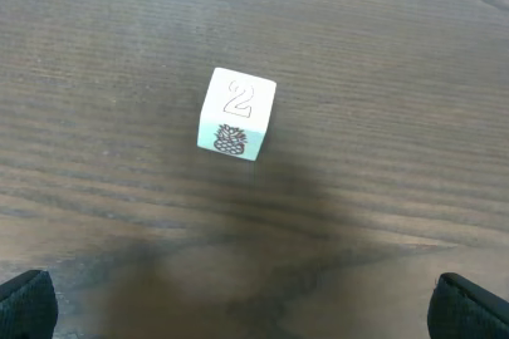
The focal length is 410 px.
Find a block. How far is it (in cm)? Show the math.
Pixel: (238, 106)
Endpoints: (226, 153), (246, 74)
Apparent size = sqrt((246 - 226)^2 + (153 - 74)^2) = 81 px
True size ≈ 3.9 cm
Depth = focal length * true size / apparent size = 410 * 3.9 / 81 = 19.7 cm
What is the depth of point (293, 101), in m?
0.229
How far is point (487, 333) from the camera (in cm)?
7.4
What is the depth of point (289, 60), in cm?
24.2
